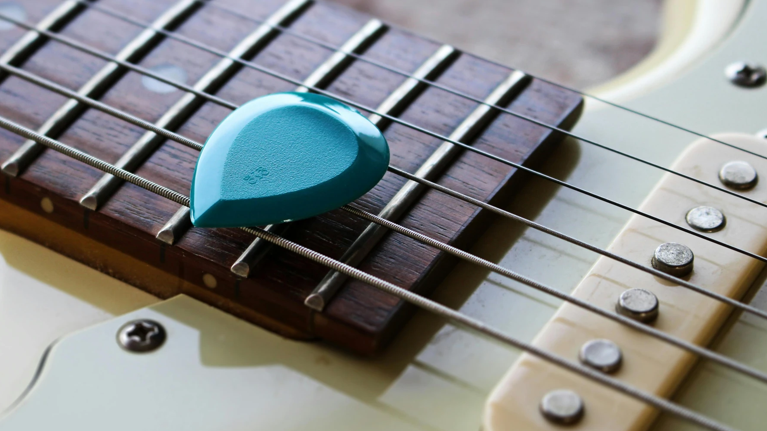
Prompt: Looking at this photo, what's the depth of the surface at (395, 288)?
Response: 21.0 centimeters.

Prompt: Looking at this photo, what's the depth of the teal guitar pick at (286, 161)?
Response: 21.5 centimeters.

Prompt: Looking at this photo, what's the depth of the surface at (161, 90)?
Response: 24.3 centimeters.

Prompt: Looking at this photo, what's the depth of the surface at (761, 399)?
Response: 20.7 centimeters.

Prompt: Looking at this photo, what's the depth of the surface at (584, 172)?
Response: 23.6 centimeters.

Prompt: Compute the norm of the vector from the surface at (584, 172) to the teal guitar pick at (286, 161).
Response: 5.1 centimeters.

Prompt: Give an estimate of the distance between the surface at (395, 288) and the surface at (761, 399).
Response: 5.2 centimeters.

